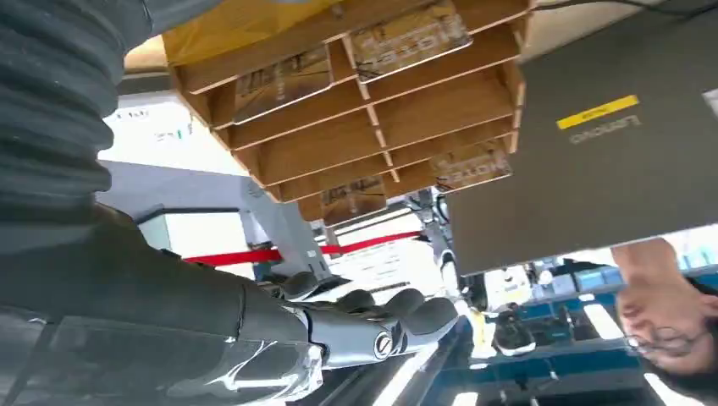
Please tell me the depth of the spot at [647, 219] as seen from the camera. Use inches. 12.0
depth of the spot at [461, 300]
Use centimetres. 212.6
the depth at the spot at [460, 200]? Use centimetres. 41.4
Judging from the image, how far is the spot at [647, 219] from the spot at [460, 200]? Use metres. 0.169
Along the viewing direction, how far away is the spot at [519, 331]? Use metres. 2.178
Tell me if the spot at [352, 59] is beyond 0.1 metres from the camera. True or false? True
